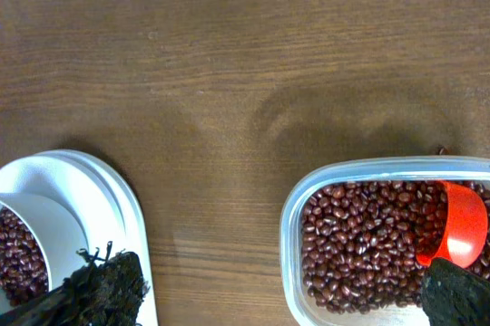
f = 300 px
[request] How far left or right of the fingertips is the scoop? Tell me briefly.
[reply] Should be 10.2 cm to the right.
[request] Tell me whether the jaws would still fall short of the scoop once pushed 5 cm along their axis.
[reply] yes
